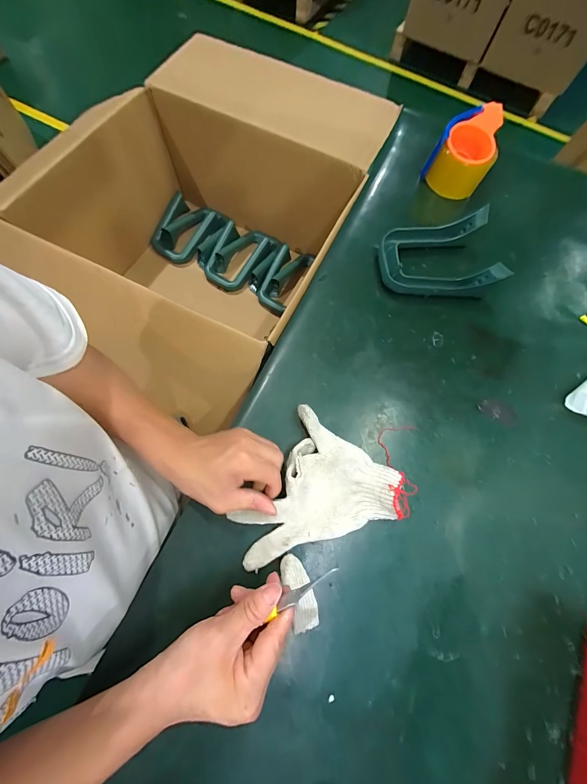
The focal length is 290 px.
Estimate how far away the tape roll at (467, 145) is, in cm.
50.9
